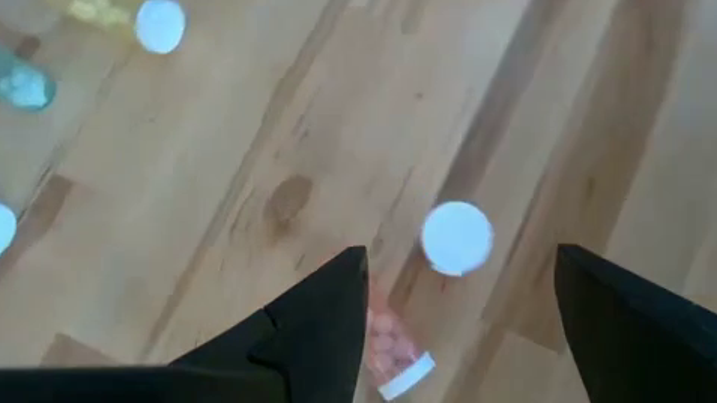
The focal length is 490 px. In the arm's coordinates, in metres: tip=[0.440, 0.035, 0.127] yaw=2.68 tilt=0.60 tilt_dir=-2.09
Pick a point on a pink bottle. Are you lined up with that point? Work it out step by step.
Pink bottle: pixel (391, 351)
Spot straight below the gripper: (432, 282)
Gap right in the image ≈ -0.018 m
Gap up in the image ≈ -0.033 m
Image right, in the arm's axes = (cos(yaw), sin(yaw)) = (cos(2.68), sin(2.68)) = (-0.895, 0.445)
Image up, in the arm's axes = (-sin(yaw), cos(yaw)) = (-0.445, -0.895)
Move = gap right * image right + gap up * image up = -0.018 * (-0.895, 0.445) + (-0.033) * (-0.445, -0.895) = (0.031, 0.022) m
Target = tip + move = (0.440, 0.035) + (0.031, 0.022) = (0.471, 0.057) m
Length of the move = sqrt(0.031^2 + 0.022^2) = 0.038 m
Lined up (within 0.02 m)? 0.038 >= 0.02, so no
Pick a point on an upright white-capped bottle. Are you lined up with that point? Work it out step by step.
Upright white-capped bottle: pixel (457, 239)
Spot straight below the gripper: (432, 282)
Gap right in the image ≈ 0.006 m
Gap up in the image ≈ 0.013 m
Image right, in the arm's axes = (cos(yaw), sin(yaw)) = (cos(2.68), sin(2.68)) = (-0.895, 0.445)
Image up, in the arm's axes = (-sin(yaw), cos(yaw)) = (-0.445, -0.895)
Move = gap right * image right + gap up * image up = 0.006 * (-0.895, 0.445) + 0.013 * (-0.445, -0.895) = (-0.011, -0.009) m
Target = tip + move = (0.440, 0.035) + (-0.011, -0.009) = (0.429, 0.026) m
Length of the move = sqrt((-0.011)^2 + (-0.009)^2) = 0.014 m
Lined up (within 0.02 m)? 0.014 < 0.02, so yes
